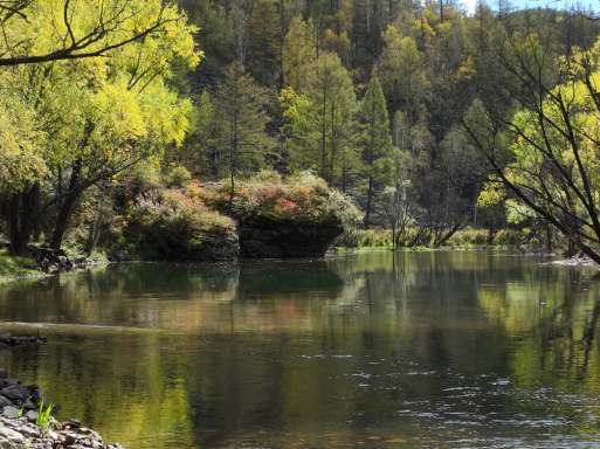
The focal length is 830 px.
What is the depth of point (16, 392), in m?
10.008
